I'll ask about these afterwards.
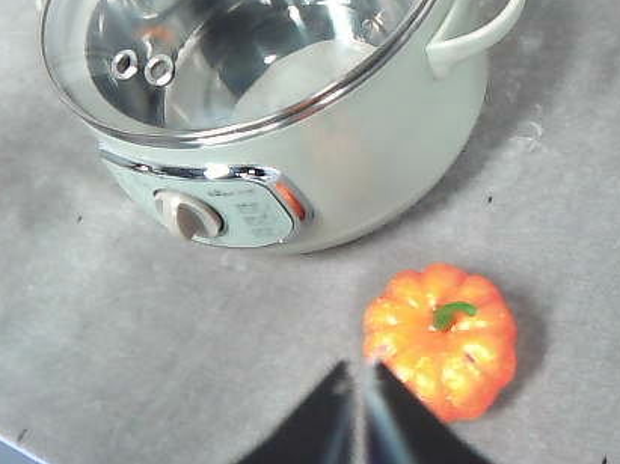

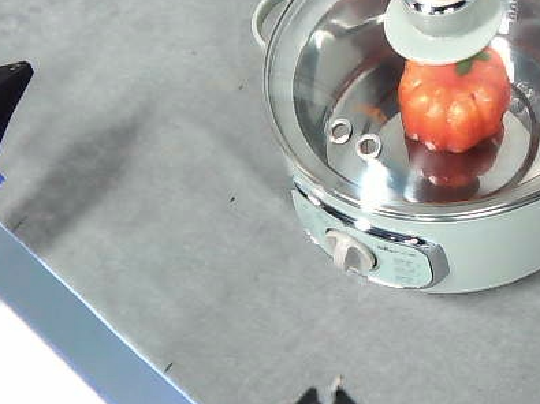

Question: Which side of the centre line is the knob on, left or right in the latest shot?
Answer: right

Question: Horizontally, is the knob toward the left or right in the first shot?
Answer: left

